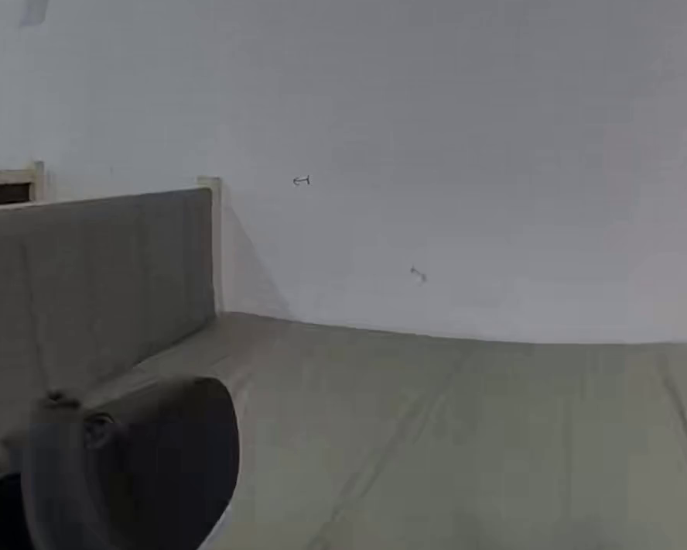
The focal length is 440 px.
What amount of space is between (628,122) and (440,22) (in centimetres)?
56.0

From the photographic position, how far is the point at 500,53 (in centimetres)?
94.6

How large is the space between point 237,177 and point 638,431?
1.160 metres

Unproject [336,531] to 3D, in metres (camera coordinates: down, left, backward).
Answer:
(0.332, 0.031, -0.527)

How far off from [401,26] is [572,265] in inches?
30.42

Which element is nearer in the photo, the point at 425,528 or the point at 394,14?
the point at 425,528

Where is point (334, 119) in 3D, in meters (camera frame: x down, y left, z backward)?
(-0.402, 0.035, -1.119)

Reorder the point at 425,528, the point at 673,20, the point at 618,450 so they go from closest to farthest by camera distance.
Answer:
the point at 425,528 < the point at 618,450 < the point at 673,20

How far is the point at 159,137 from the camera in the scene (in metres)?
1.303

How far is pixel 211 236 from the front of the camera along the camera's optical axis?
1.250m

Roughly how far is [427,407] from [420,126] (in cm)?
67.1

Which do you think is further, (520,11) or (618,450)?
(520,11)

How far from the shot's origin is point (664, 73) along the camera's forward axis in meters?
0.819

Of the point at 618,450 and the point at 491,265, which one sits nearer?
the point at 618,450

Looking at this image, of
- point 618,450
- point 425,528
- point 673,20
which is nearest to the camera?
point 425,528

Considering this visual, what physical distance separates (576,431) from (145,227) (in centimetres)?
96.8

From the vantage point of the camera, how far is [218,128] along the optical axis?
1.231 metres

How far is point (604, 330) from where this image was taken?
1041mm

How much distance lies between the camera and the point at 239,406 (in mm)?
823

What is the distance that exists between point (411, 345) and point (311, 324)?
0.969 feet

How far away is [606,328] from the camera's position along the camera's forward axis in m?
1.037

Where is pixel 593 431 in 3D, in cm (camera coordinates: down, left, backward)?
(30.3, -41.6, -67.5)

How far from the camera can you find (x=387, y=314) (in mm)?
1204
